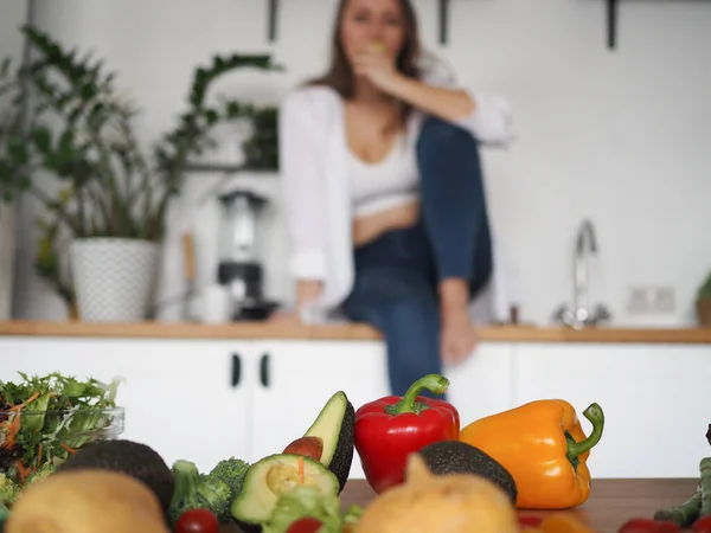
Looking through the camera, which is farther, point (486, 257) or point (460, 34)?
point (460, 34)

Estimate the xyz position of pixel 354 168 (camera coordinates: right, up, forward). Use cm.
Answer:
(0, 24, 180)

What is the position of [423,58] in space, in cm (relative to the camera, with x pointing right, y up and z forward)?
(19, 58, 202)

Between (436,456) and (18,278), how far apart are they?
6.41 feet

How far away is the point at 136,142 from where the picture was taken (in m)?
2.18

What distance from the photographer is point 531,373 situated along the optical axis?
1688 mm

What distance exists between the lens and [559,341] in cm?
169

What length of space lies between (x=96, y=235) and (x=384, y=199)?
76cm

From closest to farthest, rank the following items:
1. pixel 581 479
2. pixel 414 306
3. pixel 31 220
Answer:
pixel 581 479 < pixel 414 306 < pixel 31 220

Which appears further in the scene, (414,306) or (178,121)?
(178,121)

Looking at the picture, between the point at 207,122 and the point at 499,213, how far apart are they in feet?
2.95

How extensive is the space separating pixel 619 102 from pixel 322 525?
84.9 inches

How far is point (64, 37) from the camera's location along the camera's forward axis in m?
2.21

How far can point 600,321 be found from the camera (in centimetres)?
216

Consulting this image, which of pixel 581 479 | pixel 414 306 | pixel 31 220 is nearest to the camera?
pixel 581 479

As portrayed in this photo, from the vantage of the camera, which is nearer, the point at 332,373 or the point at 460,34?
the point at 332,373

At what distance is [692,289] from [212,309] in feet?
4.65

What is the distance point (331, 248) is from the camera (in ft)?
5.74

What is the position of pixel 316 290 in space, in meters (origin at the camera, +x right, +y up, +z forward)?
(-0.09, -0.06, 1.77)

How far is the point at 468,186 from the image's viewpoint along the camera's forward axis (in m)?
1.60

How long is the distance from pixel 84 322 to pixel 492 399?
38.0 inches

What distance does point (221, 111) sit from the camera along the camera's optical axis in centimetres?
219

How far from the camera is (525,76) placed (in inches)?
88.4
